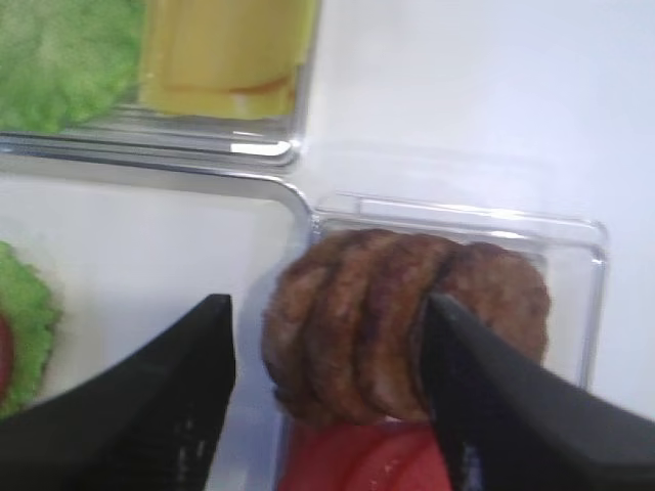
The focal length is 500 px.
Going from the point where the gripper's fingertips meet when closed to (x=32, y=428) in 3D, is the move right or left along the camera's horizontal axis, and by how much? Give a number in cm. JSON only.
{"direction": "left", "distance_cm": 3.6}

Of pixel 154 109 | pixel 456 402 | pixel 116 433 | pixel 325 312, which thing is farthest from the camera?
pixel 154 109

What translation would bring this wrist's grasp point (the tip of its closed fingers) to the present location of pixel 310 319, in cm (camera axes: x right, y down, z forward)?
(-0.8, 1.2, 8.3)

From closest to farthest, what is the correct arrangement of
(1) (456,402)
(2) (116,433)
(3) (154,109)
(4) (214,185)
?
(2) (116,433) → (1) (456,402) → (3) (154,109) → (4) (214,185)

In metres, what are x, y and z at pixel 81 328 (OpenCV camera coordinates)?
(-0.138, 0.055, 0.279)

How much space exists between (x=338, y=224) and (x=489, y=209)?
0.09m

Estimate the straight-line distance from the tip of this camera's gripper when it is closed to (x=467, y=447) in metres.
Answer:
0.04

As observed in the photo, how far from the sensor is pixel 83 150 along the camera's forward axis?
254 millimetres

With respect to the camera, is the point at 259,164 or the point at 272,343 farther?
the point at 259,164

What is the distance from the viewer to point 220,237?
27.7 centimetres

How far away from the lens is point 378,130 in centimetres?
27.6

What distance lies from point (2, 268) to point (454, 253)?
0.23 m

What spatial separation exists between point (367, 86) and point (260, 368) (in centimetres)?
16.6

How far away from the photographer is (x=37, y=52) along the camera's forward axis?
0.24 metres

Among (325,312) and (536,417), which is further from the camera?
(325,312)

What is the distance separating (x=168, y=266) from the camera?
278 millimetres

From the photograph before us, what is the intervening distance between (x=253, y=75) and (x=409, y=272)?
0.383ft

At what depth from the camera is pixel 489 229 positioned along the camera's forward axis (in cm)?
25.2

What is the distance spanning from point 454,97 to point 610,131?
0.09 meters

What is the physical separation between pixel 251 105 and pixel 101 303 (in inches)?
5.54

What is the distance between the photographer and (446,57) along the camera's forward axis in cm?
27.5

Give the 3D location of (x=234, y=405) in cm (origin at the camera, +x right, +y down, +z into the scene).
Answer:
(-5.2, 9.6, 27.5)

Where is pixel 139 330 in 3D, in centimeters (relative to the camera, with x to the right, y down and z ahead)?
(-10.6, 5.6, 27.8)

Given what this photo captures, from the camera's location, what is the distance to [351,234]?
0.22 m

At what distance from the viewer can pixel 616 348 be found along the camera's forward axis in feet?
0.89

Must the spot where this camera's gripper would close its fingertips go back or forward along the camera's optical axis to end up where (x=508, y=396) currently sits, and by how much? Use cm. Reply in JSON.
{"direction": "back", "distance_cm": 4.9}

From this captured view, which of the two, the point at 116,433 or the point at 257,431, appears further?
the point at 257,431
